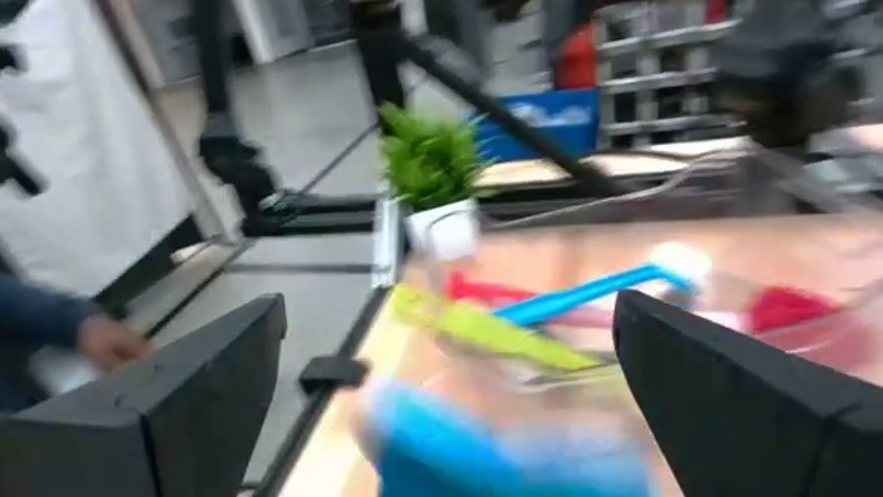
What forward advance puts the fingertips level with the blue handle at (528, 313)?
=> around 20.1 cm
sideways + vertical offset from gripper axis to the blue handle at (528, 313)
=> right 8.0 cm / down 12.0 cm
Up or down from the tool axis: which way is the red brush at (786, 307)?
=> down
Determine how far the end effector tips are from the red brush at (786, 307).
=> around 28.1 cm
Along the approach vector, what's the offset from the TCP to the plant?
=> around 35.6 cm
